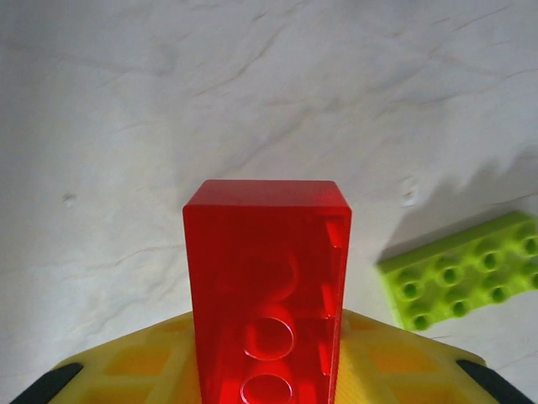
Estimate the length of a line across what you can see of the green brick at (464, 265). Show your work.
Actual size ≈ 3.1 cm
Edges: (453, 234), (480, 307)
Size in the image = sqrt((480 - 453)^2 + (307 - 234)^2) = 78 px
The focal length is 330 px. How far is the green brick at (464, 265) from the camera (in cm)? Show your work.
Depth = focal length * actual size / size in the image = 330 * 3.1 / 78 = 13.1 cm
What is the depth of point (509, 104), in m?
0.124
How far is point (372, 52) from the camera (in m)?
0.118
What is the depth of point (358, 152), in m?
0.128
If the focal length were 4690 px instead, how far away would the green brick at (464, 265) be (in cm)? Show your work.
Depth = focal length * actual size / size in the image = 4690 * 3.1 / 78 = 186.4 cm
